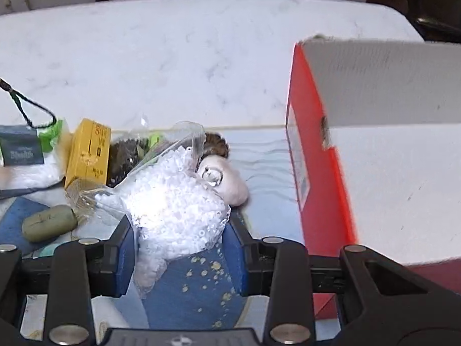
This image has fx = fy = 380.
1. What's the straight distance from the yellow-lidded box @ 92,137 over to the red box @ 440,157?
36.8 cm
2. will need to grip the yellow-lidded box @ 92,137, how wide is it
3.6 cm
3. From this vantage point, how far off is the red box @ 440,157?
33.9 cm
